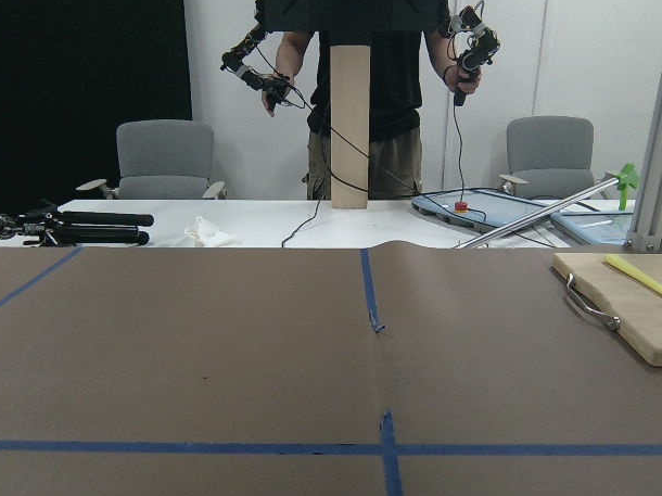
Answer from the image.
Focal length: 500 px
* **the spot at [181, 121]-the spot at [412, 187] closer to camera:** the spot at [412, 187]
* **camera depth of the spot at [509, 157]:** 7.8 feet
* **farther of the spot at [354, 251] and the spot at [556, 312]:** the spot at [354, 251]
* **lens-to-spot at [42, 255] distance:** 2.3 feet
* **measured depth of the spot at [357, 70]:** 3.9 feet
* **direct distance the spot at [509, 157]–the spot at [556, 312]:** 6.6 feet
